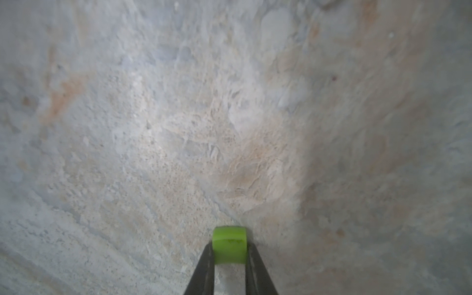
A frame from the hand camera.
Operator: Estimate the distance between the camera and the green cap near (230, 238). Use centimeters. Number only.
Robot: 9
